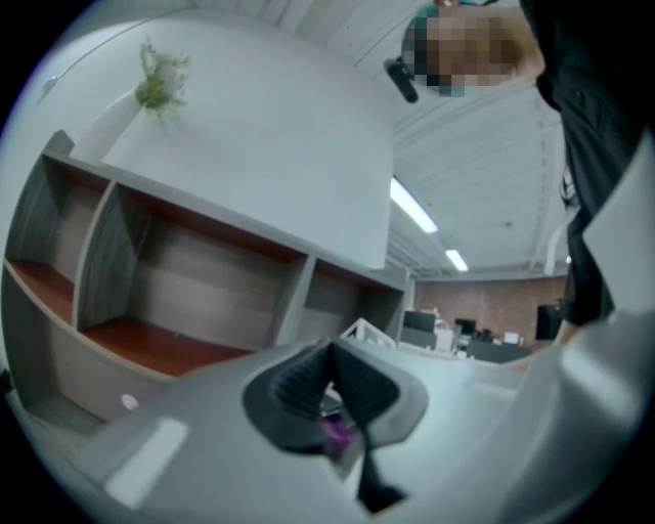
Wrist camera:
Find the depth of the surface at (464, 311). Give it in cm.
That's 341.7 centimetres.
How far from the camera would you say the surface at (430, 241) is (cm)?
Estimated at 295.1 centimetres.
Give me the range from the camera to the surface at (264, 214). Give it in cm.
That's 31.5 centimetres.
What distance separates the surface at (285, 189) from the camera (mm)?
344 millimetres, roughly.
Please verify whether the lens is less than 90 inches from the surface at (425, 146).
yep
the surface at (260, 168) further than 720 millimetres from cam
nope
